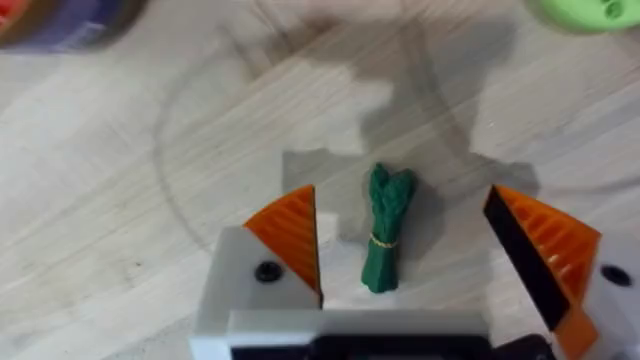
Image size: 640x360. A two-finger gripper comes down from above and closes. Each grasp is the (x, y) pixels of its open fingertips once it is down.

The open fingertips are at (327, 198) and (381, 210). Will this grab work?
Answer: No

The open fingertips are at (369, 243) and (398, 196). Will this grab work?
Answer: No

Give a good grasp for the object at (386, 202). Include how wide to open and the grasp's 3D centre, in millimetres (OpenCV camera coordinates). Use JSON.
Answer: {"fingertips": [[357, 222], [412, 231]], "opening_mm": 42, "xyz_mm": [52, 33, 278]}

